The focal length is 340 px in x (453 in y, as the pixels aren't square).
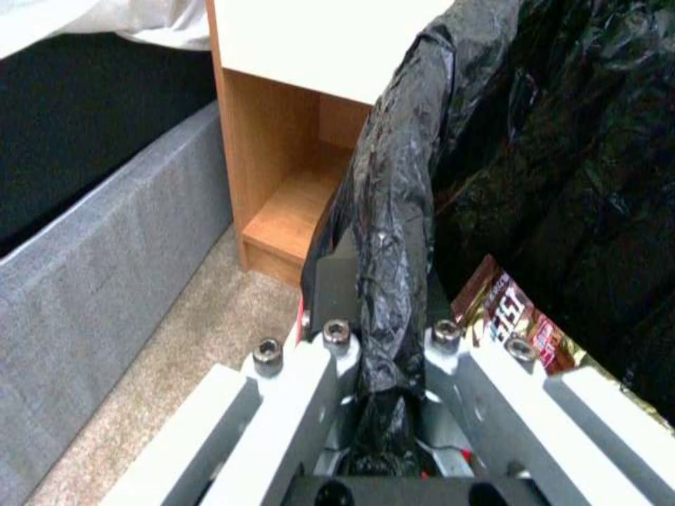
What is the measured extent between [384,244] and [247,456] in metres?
0.053

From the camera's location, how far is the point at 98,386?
0.453 metres

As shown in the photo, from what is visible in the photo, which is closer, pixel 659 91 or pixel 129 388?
pixel 659 91

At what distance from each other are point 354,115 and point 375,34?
42.8 cm

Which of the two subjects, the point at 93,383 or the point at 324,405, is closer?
the point at 324,405

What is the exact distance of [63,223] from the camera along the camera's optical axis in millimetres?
408

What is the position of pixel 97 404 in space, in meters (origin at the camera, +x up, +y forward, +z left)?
(-0.154, 0.457, 0.322)

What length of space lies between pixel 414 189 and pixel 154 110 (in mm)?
528

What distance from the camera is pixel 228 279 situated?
0.628 metres

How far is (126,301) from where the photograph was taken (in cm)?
47.8

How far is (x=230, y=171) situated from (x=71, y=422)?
12.81 inches

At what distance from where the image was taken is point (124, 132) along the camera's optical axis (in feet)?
1.557

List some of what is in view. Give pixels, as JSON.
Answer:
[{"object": "brown snack wrapper", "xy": [514, 319]}]

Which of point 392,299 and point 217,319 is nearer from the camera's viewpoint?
point 392,299

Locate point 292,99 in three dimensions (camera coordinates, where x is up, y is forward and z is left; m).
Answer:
(0.220, 0.661, 0.087)

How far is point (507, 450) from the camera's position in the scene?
7.0 centimetres

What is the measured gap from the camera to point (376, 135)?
0.385 ft

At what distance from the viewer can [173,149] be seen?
0.531 m
